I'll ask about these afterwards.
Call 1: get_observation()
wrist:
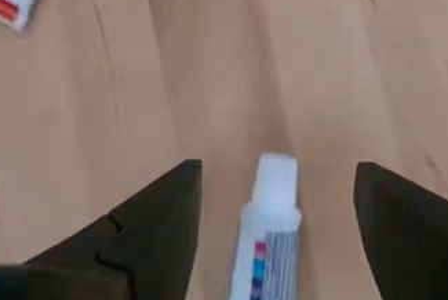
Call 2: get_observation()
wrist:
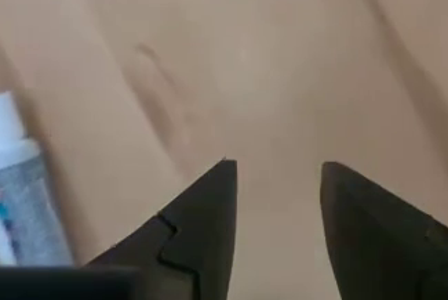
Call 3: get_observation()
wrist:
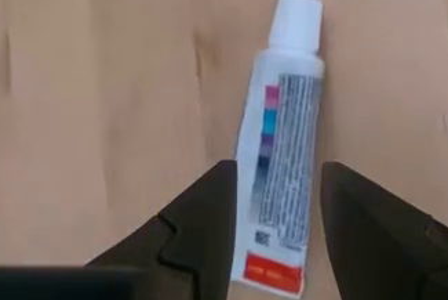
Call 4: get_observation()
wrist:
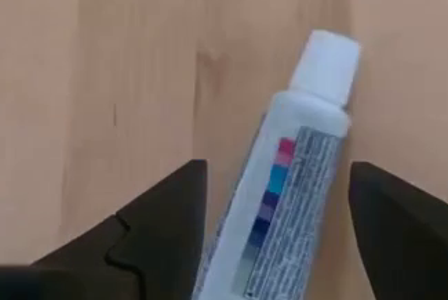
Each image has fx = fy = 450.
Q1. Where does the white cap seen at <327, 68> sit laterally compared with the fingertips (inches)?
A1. 0.5 inches right

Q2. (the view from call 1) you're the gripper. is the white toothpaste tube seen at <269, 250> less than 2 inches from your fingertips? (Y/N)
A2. N

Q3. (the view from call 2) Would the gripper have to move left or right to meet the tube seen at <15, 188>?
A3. left

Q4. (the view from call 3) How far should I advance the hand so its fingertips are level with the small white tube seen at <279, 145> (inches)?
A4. 1.5 inches

